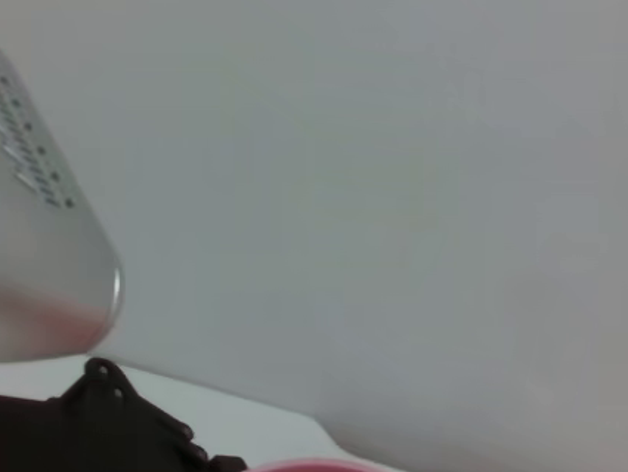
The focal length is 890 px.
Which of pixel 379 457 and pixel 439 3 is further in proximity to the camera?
pixel 379 457

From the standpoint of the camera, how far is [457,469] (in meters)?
0.611

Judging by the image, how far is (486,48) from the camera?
440 millimetres

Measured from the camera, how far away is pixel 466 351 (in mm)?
556

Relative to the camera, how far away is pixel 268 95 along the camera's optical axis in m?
0.520

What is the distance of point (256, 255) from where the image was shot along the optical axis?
1.956 ft

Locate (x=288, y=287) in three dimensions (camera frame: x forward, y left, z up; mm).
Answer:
(598, 17, -35)

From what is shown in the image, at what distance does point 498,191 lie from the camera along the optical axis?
48.4 cm

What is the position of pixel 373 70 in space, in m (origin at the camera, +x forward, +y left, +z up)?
(0.477, -0.032, 0.089)

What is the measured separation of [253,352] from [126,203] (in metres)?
0.140

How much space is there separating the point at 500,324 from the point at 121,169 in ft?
0.890

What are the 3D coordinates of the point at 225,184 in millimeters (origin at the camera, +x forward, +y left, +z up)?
(575, 57, 33)

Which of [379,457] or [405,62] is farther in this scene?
[379,457]

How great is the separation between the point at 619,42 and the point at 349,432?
1.139 ft

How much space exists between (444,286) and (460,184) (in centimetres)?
7.3

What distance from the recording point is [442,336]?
558mm

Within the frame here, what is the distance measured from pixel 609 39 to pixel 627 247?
0.115 m

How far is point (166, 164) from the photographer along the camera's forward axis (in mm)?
590

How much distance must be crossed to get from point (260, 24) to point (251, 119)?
6.3cm

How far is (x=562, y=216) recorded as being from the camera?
1.557 ft
